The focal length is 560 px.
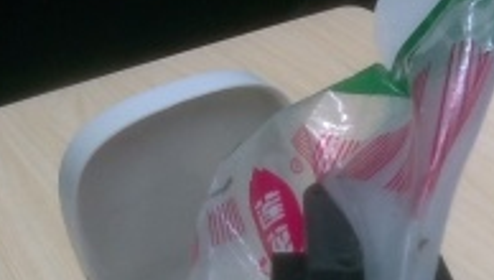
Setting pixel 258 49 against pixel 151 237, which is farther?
pixel 258 49

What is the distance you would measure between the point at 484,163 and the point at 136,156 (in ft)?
1.095

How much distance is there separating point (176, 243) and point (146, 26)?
1.611 feet

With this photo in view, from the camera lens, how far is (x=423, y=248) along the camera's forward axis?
0.075 m

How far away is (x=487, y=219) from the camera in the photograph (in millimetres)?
359

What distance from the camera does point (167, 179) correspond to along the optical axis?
0.160 metres

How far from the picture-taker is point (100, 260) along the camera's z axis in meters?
0.157

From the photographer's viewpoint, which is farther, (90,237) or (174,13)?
(174,13)

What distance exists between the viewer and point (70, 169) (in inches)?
5.56

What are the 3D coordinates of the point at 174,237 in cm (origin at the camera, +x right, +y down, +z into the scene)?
(-2.2, 3.0, 17.1)

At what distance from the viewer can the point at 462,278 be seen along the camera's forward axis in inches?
12.56

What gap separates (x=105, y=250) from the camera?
0.157m

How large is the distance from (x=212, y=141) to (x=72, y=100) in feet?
1.126

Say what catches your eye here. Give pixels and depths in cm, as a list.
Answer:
- white lid [143,194]: 15.7 cm

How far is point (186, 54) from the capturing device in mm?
543

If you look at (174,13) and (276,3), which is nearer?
(174,13)

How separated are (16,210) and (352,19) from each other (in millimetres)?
396

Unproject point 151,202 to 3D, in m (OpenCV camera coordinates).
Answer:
(-0.027, 0.018, 0.159)
